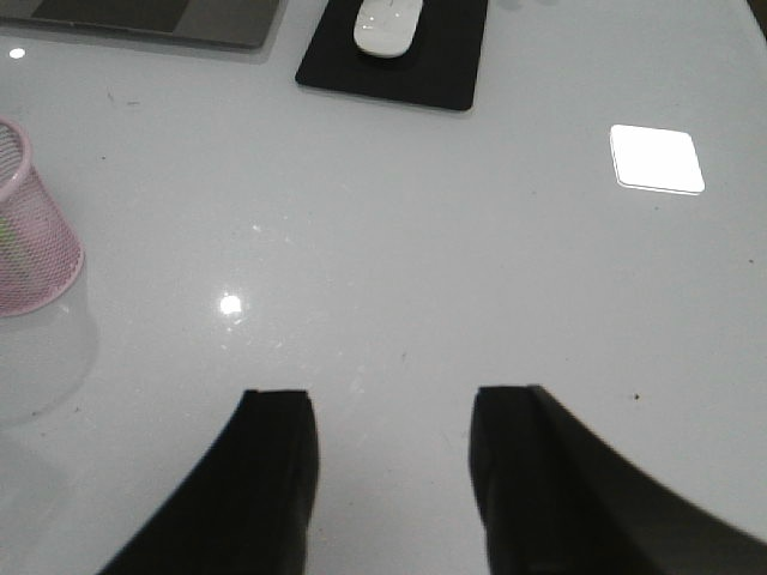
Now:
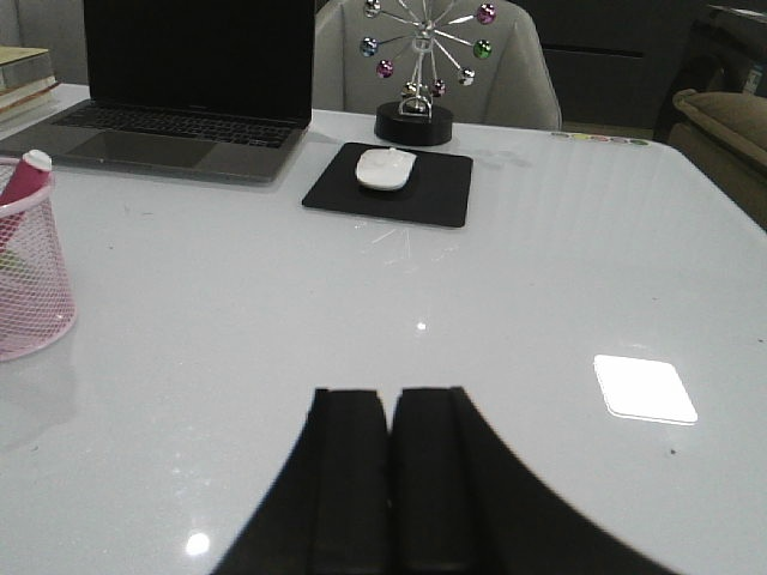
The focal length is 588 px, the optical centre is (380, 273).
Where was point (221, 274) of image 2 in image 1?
[218, 191]
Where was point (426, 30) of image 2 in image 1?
out of view
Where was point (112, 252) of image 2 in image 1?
[104, 163]
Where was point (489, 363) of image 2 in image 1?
[482, 298]
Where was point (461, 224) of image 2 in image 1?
[470, 105]
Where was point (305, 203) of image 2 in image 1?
[298, 78]
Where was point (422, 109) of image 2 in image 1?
out of view
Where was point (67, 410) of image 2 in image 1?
[95, 366]
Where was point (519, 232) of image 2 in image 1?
[530, 114]
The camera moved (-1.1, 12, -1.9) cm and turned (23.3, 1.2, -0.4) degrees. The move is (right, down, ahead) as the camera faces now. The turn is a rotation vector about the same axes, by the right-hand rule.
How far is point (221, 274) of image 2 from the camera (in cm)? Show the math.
Match in image 1: (218, 191)
Lens distortion: small
Corrected for the turn = (218, 191) rotated by (-23.3, -1.2, 0.4) degrees = (200, 434)
Disparity in y = 434 - 274 = 160 px
Pixels from centre = 434 - 273 = 161 px
Depth = (focal length · move down - pixels from centre · move ahead) / disparity = (588 · 12 - 161 · (-1.9)) / 160 = (7056 - (-305.9)) / 160 = 7361.9 / 160 = 46.0 cm
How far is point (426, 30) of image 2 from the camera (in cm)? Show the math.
Match in image 1: out of view, so can't triangulate
Depth by eye ≈ 73.0 cm
